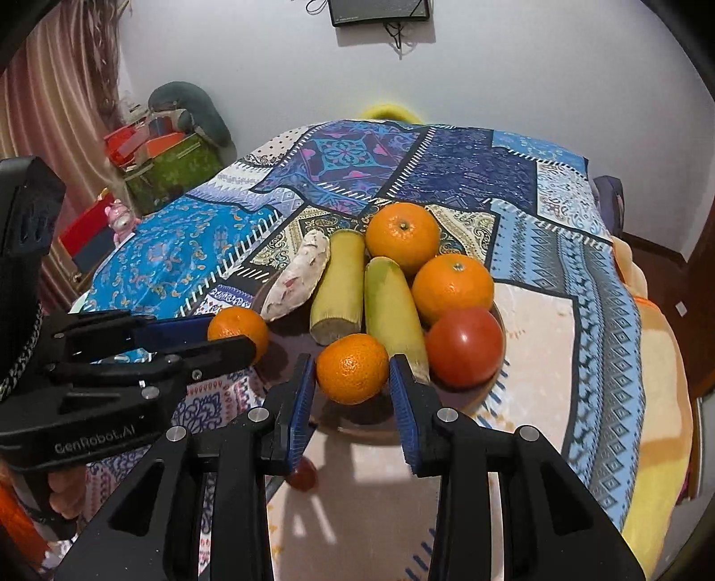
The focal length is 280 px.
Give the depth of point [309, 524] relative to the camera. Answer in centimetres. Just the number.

12.0

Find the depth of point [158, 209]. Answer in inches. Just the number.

47.7

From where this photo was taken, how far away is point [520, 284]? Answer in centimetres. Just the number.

22.2

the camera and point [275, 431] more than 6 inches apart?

No

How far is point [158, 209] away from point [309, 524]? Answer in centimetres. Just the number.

162.2

